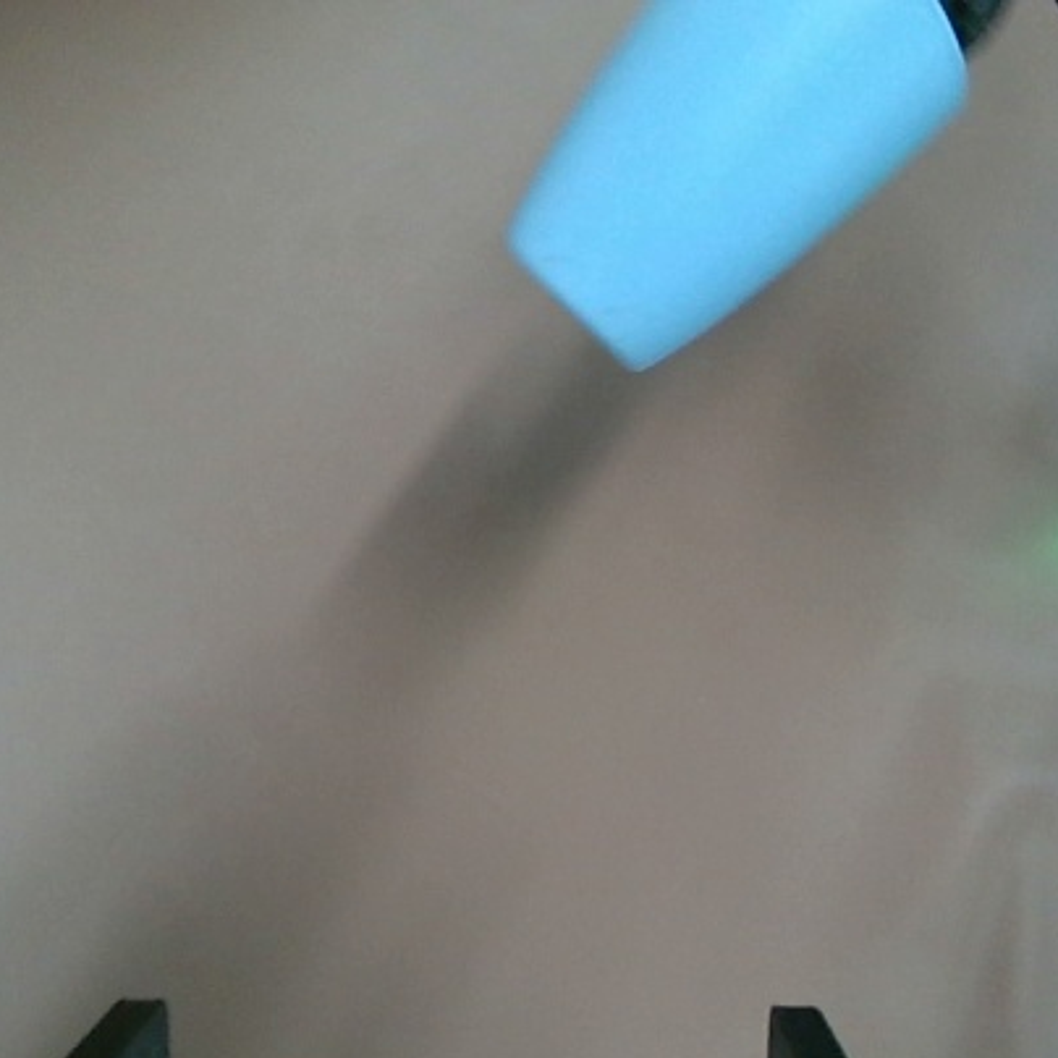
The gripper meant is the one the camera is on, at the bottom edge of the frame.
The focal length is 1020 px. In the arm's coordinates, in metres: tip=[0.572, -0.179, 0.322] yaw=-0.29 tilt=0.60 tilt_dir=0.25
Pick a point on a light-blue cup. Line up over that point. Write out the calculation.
Light-blue cup: pixel (742, 124)
Where the gripper would land: (139, 922)
Offset right in the image ≈ 0.068 m
Offset up in the image ≈ 0.191 m
Image right, in the arm's axes = (cos(yaw), sin(yaw)) = (cos(-0.29), sin(-0.29)) = (0.958, -0.286)
Image up, in the arm's axes = (-sin(yaw), cos(yaw)) = (0.286, 0.958)
Move = offset right * image right + offset up * image up = 0.068 * (0.958, -0.286) + 0.191 * (0.286, 0.958) = (0.120, 0.164) m
Goal = tip + move = (0.572, -0.179) + (0.120, 0.164) = (0.692, -0.015) m
Length of the move = sqrt(0.120^2 + 0.164^2) = 0.203 m
Lined up already (within 0.02 m)? 0.203 >= 0.02, so no
